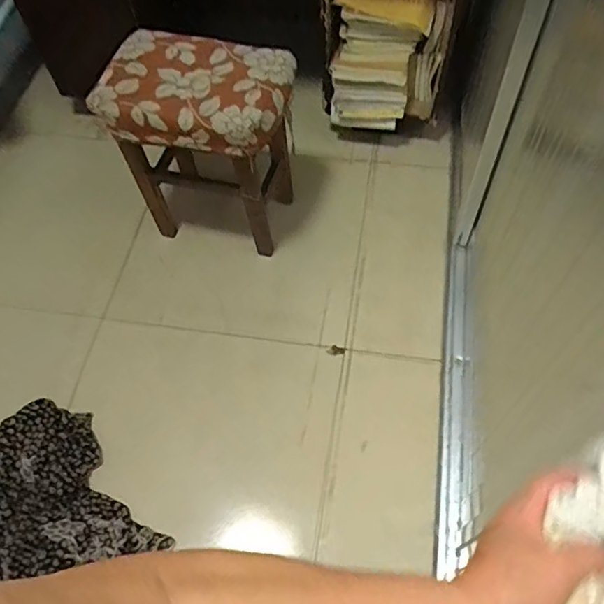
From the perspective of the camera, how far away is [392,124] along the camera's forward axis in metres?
1.534

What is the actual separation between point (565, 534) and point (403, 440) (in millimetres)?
839

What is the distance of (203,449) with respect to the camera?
3.892 feet

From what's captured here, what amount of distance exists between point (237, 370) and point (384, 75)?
846 mm

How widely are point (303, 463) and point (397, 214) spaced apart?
690mm

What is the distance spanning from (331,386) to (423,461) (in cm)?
25.6

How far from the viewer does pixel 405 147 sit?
1.603 m

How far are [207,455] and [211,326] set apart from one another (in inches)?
12.40

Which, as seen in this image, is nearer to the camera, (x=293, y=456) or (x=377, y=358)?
(x=293, y=456)

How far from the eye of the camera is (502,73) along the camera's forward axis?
3.248 feet

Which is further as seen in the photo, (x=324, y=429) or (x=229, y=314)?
(x=229, y=314)

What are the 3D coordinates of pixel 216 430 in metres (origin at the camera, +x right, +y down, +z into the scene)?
(-0.186, 0.278, 1.203)

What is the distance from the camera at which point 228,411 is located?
1220 millimetres

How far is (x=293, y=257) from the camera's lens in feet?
4.889

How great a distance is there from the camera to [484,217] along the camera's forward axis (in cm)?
128.3

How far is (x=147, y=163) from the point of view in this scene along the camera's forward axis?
1299mm

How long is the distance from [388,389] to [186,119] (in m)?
0.709

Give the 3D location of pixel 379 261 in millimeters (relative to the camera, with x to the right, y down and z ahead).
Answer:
(198, -102, 1412)

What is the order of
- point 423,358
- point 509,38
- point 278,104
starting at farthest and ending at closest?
point 423,358 → point 278,104 → point 509,38

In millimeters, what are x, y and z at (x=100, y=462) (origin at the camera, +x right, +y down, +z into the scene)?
(-425, 338, 1168)

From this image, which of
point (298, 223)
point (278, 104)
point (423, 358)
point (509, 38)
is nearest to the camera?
point (509, 38)

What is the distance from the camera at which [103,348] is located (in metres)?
1.301
